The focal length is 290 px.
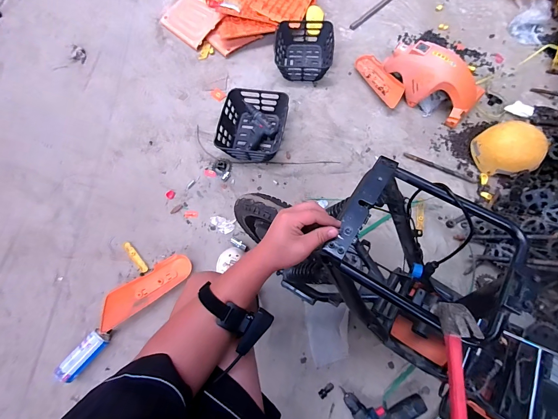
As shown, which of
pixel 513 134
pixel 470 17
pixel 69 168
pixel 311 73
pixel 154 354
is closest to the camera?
pixel 154 354

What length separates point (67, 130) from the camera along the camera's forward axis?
1.421m

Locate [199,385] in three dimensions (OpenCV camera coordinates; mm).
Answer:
(-113, 250, 416)

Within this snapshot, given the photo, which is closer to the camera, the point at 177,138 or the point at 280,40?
the point at 177,138

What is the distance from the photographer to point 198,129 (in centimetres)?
140.3

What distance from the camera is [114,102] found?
1473 mm

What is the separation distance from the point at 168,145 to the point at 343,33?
1167mm

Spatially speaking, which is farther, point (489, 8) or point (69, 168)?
point (489, 8)

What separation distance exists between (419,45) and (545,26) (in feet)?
3.445

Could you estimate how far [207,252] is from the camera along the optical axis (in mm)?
1132

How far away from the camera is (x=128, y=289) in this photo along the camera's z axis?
1.039 m

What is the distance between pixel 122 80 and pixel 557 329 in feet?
7.044

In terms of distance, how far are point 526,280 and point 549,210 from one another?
36.98 inches

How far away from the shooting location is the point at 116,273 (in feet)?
3.614

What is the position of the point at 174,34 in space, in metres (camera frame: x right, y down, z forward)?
(-0.595, -0.995, 1.674)

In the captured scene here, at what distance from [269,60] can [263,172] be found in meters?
0.704

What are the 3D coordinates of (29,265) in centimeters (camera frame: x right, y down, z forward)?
(-95.5, 21.3, 112.2)

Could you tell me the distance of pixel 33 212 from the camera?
117.4 cm

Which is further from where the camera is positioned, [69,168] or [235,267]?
[69,168]

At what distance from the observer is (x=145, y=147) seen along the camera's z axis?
4.441 ft

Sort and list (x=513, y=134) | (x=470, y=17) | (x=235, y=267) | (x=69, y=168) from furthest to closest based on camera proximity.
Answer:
(x=470, y=17) → (x=69, y=168) → (x=513, y=134) → (x=235, y=267)

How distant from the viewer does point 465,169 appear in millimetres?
1272

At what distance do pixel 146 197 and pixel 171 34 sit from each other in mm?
1046
